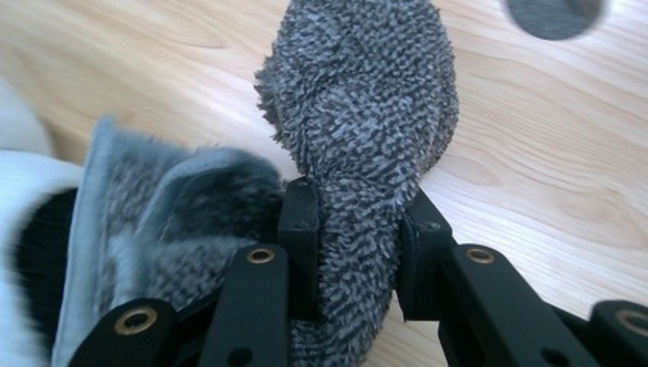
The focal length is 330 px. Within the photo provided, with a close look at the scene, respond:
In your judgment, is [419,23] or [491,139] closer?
[419,23]

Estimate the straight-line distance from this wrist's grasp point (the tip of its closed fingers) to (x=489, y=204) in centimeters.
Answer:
8.2

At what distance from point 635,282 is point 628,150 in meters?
0.06

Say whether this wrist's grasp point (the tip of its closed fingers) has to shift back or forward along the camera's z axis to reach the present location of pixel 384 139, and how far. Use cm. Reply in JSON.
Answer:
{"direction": "back", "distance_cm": 2.4}

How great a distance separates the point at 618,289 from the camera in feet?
0.47

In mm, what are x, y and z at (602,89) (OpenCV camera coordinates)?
(138, -47, 162)

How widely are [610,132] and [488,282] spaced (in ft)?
0.48

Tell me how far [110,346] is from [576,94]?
0.676 ft

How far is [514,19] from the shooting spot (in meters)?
0.17

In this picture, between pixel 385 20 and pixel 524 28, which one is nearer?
pixel 385 20

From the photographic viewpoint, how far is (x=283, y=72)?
0.308 ft

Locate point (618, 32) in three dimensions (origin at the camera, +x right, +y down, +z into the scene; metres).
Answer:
(0.149, -0.077, 0.167)

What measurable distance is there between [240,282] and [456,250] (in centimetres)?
4.7

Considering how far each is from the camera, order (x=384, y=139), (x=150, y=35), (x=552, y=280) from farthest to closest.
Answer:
(x=150, y=35)
(x=552, y=280)
(x=384, y=139)

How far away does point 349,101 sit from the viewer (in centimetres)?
9.1

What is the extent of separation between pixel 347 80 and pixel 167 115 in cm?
13.2

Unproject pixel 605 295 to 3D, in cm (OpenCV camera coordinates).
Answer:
(12.3, 4.8, 14.2)

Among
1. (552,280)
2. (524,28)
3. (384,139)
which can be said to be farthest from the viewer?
(524,28)

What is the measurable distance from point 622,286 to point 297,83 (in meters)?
0.16

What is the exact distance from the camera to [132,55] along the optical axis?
0.642ft

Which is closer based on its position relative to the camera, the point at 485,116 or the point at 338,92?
the point at 338,92

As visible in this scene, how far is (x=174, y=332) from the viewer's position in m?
0.06

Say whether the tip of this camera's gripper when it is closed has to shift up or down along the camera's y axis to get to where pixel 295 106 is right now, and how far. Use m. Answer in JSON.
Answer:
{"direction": "up", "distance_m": 0.030}

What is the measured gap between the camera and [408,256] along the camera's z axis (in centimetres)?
8.0

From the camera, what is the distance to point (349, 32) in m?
0.09

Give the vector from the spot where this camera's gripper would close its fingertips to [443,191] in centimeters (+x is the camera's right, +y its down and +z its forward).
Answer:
(4.9, -0.5, 4.7)

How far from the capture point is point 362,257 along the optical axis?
0.08m
